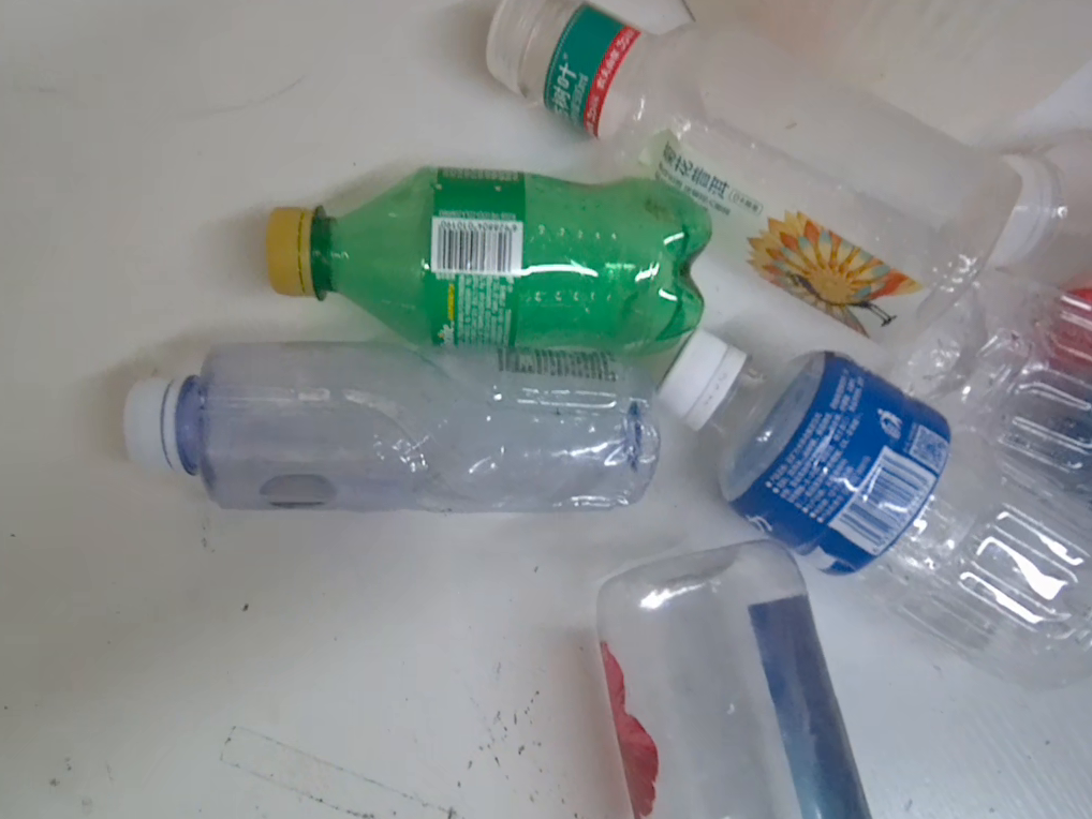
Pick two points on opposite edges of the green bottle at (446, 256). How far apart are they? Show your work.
Real size ≈ 15.0 cm
Edge pixels: (269, 247), (687, 269)
Size in the image = √((687 − 269)² + (269 − 247)²) = 419 px
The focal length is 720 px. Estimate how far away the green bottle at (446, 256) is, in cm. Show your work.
Distance from the camera = focal length × real size ÷ size in the image = 720 × 15.0 ÷ 419 = 25.8 cm
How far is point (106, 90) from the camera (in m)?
0.32
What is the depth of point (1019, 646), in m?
0.23
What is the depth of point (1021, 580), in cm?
22.5
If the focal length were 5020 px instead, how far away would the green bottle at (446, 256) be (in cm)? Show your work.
Distance from the camera = focal length × real size ÷ size in the image = 5020 × 15.0 ÷ 419 = 179.7 cm
